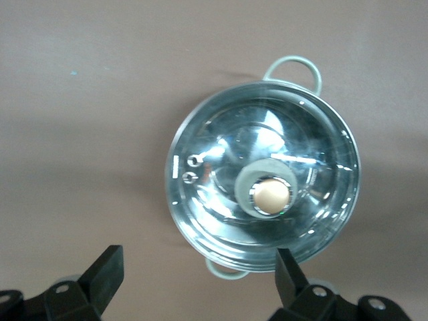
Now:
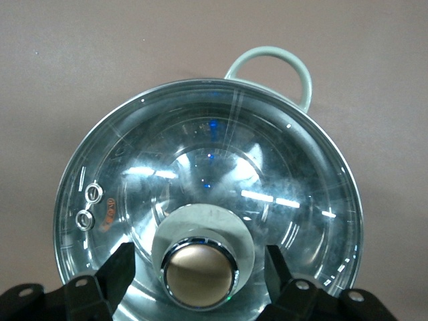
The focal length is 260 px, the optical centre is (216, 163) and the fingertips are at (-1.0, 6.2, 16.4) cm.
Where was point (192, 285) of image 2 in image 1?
[268, 202]
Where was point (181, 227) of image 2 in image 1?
[254, 173]
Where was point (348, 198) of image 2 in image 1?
[349, 152]
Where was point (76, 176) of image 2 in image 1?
[179, 152]
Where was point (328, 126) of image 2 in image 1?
[329, 100]
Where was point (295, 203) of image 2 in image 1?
[312, 159]
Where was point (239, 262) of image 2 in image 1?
[292, 188]
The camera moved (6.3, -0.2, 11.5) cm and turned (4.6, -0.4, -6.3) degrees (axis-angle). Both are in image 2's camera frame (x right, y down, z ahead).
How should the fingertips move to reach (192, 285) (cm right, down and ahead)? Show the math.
In image 1: (268, 202)
Lens distortion: small
With the camera's turn undone = (268, 202) rotated by (-4.6, 0.4, 6.3) degrees = (265, 229)
Parallax in x = 265 - 192 = 73 px
Pixels from centre = 265 - 216 = 49 px
Depth = (focal length · move right - pixels from centre · move ahead) / parallax = (260 · 6.3 - 49 · 11.5) / 73 = (1638 - 563.5) / 73 = 1074.5 / 73 = 14.7 cm
Right of the camera = (x - centre x) · depth / focal length = (192 - 216) · 14.7 / 260 = -1.4 cm
Down from the camera = (y - centre y) · depth / focal length = (285 - 163) · 14.7 / 260 = 6.9 cm
From the fingertips = (right, down, depth) - fingertips = (-1.4, 6.9, 14.7) - (-1.0, 6.2, 16.4) = (-0.4, 0.7, -1.7) cm
Between the fingers? yes
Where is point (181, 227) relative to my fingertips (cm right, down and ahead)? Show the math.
In image 1: (254, 173)
Lens distortion: small
With the camera's turn undone = (254, 173) rotated by (-4.6, 0.4, 6.3) degrees = (254, 198)
Parallax in x = 254 - 181 = 73 px
Pixels from centre = 254 - 216 = 38 px
Depth = (focal length · move right - pixels from centre · move ahead) / parallax = (260 · 6.3 - 38 · 11.5) / 73 = (1638 - 437) / 73 = 1201 / 73 = 16.5 cm
Right of the camera = (x - centre x) · depth / focal length = (181 - 216) · 16.5 / 260 = -2.2 cm
Down from the camera = (y - centre y) · depth / focal length = (227 - 163) · 16.5 / 260 = 4.1 cm
From the fingertips = (right, down, depth) - fingertips = (-2.2, 4.1, 16.5) - (-1.0, 6.2, 16.4) = (-1.2, -2.1, 0.1) cm
Between the fingers? no
